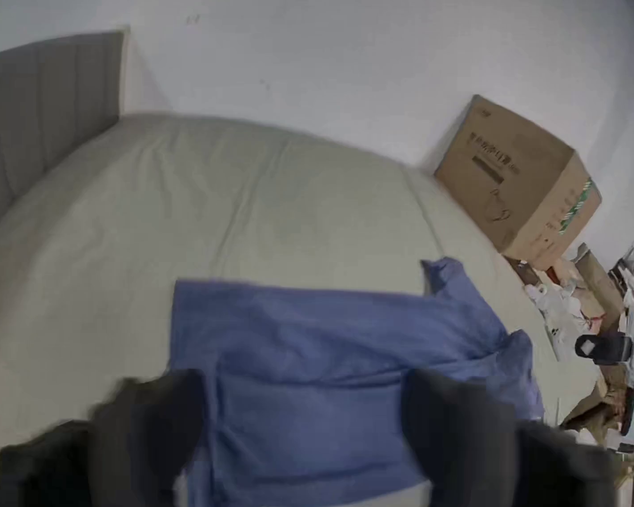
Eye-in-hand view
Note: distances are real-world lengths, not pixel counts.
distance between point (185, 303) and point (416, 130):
118 cm
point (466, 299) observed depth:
48 cm
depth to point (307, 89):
87 cm
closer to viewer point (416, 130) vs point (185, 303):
Point (185, 303)
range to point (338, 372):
29 cm
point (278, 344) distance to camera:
29 cm
